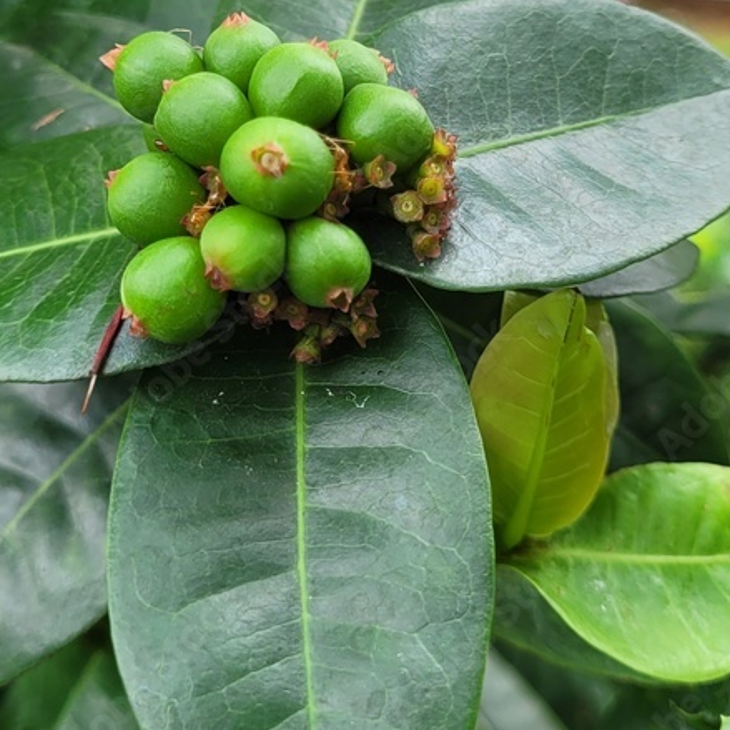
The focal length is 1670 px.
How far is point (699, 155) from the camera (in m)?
0.163
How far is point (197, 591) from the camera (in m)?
0.154
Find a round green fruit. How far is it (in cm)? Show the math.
Pixel: (278, 168)
Endpoints: (221, 152), (333, 183)
Size in pixels = √((333 - 221)² + (183 - 152)²) = 116 px
Actual size ≈ 1.1 cm
Depth = focal length · actual size / size in pixels = 1670 · 1.1 / 116 = 15.8 cm
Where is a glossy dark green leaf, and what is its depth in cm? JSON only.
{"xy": [308, 606], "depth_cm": 15.3}
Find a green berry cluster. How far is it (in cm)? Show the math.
Pixel: (265, 182)
Endpoints: (112, 221), (444, 135)
Size in pixels = √((444 - 112)² + (221 - 135)²) = 343 px
Actual size ≈ 3.3 cm
Depth = focal length · actual size / size in pixels = 1670 · 3.3 / 343 = 16.1 cm
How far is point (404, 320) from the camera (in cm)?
16.7
